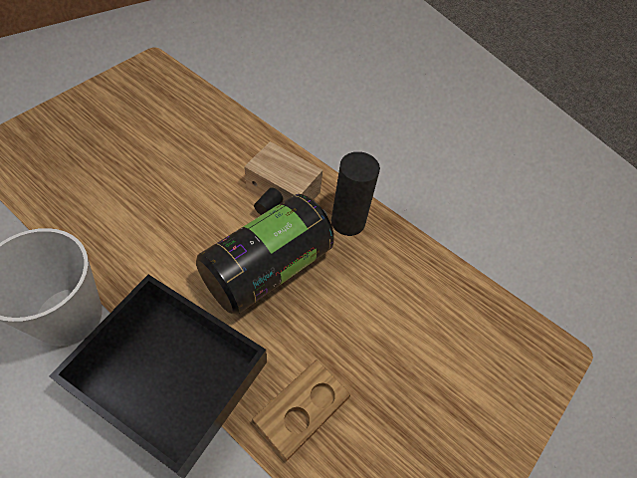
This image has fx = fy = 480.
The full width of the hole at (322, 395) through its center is 2 cm.
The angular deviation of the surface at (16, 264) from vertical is 9 deg.
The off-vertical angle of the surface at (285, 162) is 90 deg.
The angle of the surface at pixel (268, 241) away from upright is 76 deg.
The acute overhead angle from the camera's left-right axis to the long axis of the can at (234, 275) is 41 deg.
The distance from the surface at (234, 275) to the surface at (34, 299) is 19 cm.
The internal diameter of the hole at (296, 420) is 2 cm.
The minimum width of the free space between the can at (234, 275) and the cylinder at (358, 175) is 3 cm.
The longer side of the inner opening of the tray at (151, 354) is 12 cm.
